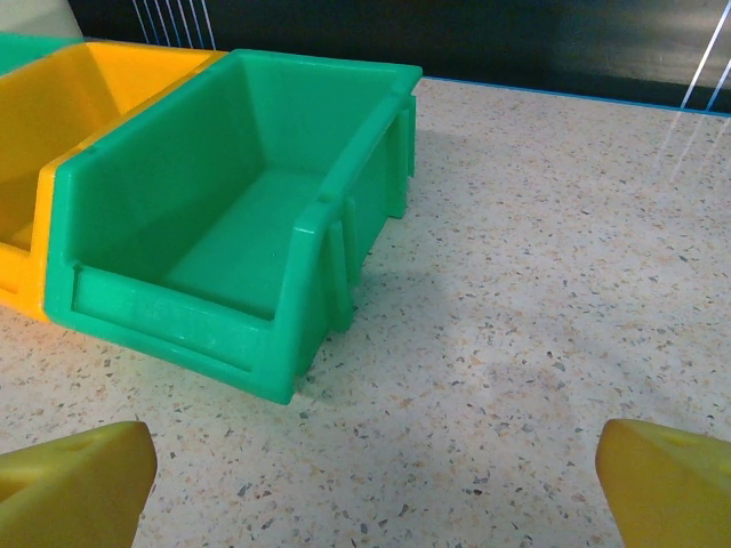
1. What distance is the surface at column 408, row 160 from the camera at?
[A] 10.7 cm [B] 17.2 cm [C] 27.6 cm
[C] 27.6 cm
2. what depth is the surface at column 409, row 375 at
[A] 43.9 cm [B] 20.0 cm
[B] 20.0 cm
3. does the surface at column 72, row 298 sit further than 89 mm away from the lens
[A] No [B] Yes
[B] Yes
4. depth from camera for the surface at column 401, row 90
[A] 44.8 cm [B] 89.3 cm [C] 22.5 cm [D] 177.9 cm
[C] 22.5 cm
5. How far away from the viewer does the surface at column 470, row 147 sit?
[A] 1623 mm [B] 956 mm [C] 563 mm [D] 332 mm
[D] 332 mm
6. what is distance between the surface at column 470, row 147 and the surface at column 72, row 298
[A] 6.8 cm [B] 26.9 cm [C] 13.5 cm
[B] 26.9 cm
